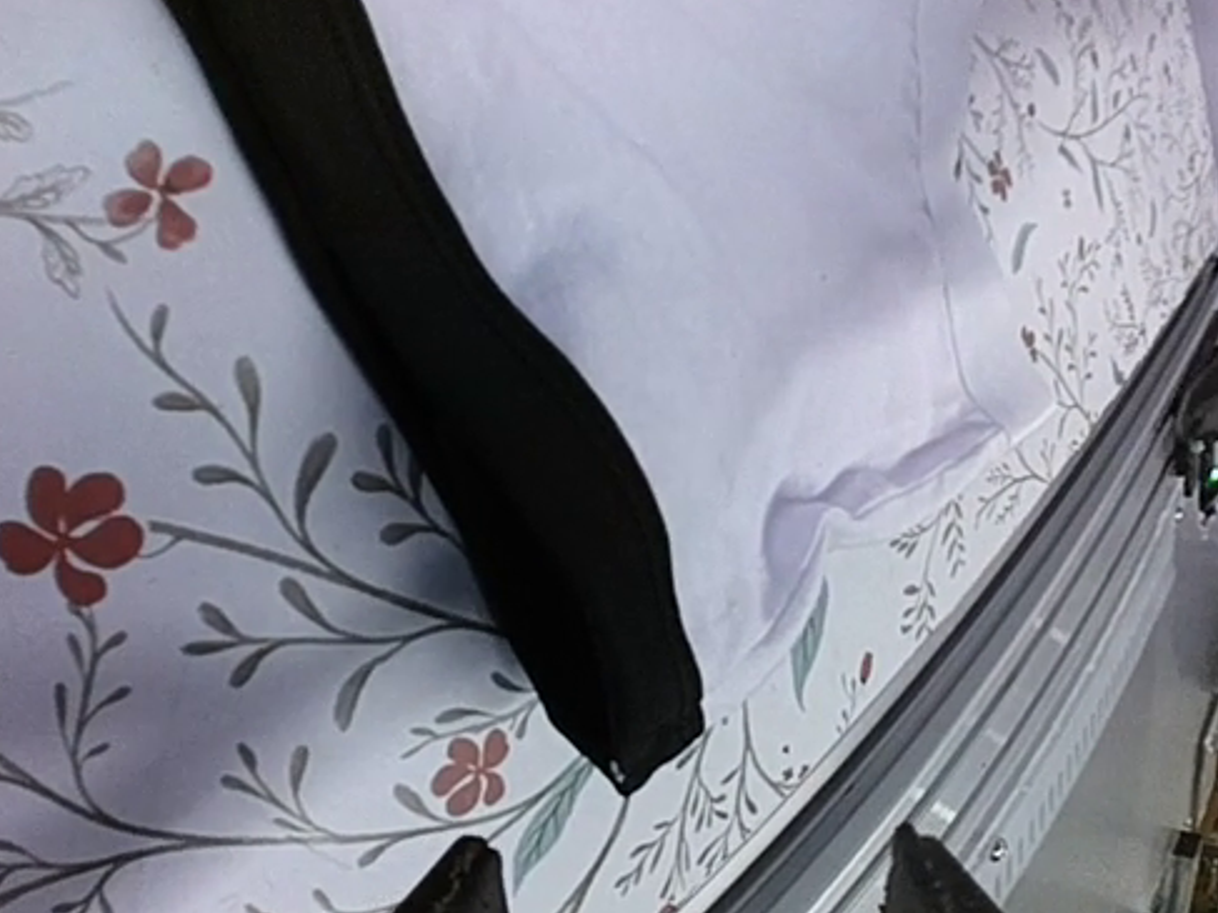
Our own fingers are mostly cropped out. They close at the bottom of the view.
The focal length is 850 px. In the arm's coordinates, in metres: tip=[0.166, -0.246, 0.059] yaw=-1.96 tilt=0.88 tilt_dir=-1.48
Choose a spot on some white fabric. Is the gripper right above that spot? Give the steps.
White fabric: pixel (684, 76)
Going straight down, the gripper lands at: (448, 738)
Gap right in the picture ≈ 0.054 m
Gap up in the picture ≈ 0.121 m
Picture right, in the arm's axes = (cos(yaw), sin(yaw)) = (cos(-1.96), sin(-1.96)) = (-0.379, -0.925)
Picture up, in the arm's axes = (-sin(yaw), cos(yaw)) = (0.925, -0.379)
Move = gap right × picture right + gap up × picture up = 0.054 × (-0.379, -0.925) + 0.121 × (0.925, -0.379) = (0.091, -0.096) m
New position = tip + move = (0.166, -0.246) + (0.091, -0.096) = (0.257, -0.342) m
Length of the move = √(0.091² + (-0.096)²) = 0.132 m
Lined up (within 0.02 m)? 0.132 ≥ 0.02, so no
